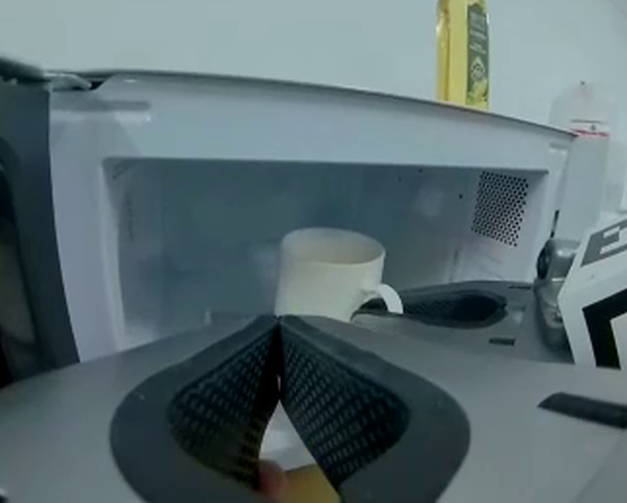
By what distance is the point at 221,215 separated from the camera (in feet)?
1.192

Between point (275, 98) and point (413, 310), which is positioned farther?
point (413, 310)

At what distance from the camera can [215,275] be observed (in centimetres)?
35.8

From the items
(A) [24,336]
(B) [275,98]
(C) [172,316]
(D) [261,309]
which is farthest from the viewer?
(D) [261,309]

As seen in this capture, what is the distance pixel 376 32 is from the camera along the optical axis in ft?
1.623

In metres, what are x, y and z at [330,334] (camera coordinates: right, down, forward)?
(0.006, 0.027, 0.100)

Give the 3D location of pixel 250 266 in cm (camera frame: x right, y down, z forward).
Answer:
(-8.2, 2.1, 38.7)

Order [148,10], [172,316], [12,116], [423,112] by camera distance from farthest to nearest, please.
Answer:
[148,10] > [172,316] > [423,112] > [12,116]

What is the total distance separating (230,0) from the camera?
1.303ft

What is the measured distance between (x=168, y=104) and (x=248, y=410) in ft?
0.354

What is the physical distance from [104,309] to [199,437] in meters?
0.064

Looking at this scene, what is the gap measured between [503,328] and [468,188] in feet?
0.509

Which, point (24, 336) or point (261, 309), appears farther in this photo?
point (261, 309)

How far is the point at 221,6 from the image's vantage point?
39.6cm

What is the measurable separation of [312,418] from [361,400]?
0.096 ft

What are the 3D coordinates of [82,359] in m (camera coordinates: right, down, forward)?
(-0.089, 0.049, 0.098)

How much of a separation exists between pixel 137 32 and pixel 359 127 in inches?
20.73

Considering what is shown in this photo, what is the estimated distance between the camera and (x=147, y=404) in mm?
60

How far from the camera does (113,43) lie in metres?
0.355

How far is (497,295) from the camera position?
17.3 centimetres

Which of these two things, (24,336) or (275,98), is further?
(275,98)

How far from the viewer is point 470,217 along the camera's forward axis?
261mm

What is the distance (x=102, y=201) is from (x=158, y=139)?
0.031 meters
